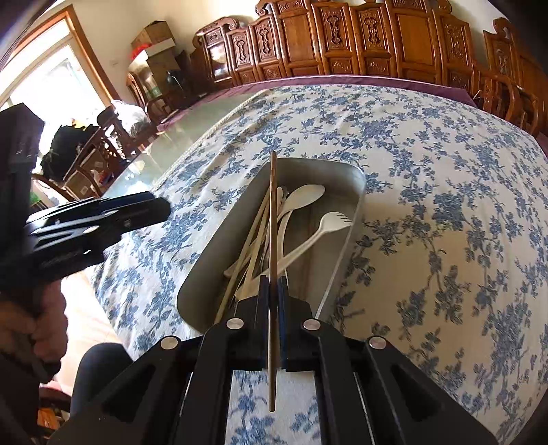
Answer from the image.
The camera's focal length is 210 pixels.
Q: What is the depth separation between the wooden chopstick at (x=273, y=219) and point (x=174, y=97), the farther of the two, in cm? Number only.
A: 122.6
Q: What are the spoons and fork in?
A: Tray
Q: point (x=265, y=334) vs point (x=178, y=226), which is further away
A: point (x=178, y=226)
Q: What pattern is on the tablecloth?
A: Blue floral on white
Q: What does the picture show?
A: A black gripper holds a thin wooden stick over a grey tray of utensils on a cloth-covered table, with carved wooden seating behind.
